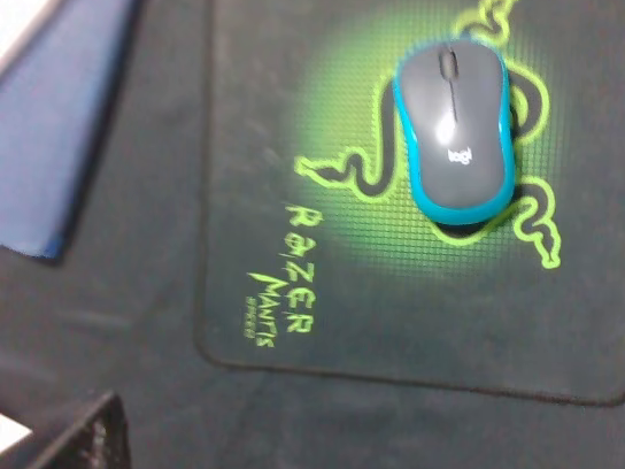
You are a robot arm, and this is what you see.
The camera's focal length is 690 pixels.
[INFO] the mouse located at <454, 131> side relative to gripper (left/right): right
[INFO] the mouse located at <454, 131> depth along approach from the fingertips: 25 cm
